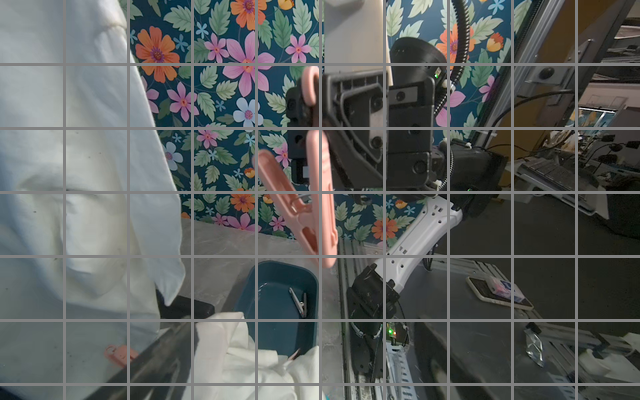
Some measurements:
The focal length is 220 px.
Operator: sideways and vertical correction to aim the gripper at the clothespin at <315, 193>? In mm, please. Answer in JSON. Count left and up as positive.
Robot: {"left_mm": -2, "up_mm": 52}
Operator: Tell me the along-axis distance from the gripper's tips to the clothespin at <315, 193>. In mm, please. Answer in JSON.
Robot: {"answer_mm": 17}
